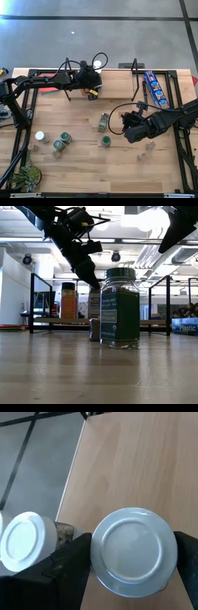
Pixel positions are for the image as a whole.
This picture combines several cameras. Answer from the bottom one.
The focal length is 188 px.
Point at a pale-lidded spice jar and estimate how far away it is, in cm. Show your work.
Position in the image: (133, 550)
Endpoints: (133, 507), (133, 597)
Size in the image = 597 - 507 = 90 px
Physical size ~ 4.4 cm
Depth = focal length * physical size / size in the image = 188 * 4.4 / 90 = 9.2 cm
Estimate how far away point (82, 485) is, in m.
0.28
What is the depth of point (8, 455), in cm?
197.9
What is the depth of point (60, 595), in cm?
5.9
